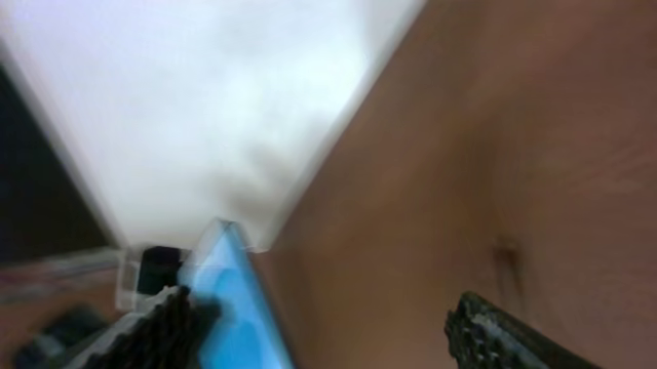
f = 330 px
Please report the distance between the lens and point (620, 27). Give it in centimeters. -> 20.9 cm
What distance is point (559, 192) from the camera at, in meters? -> 0.251 m
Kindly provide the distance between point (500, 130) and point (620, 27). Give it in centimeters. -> 10.2 cm
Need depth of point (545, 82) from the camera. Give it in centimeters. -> 25.3 cm
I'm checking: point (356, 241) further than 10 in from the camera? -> Yes
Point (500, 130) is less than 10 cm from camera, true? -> No
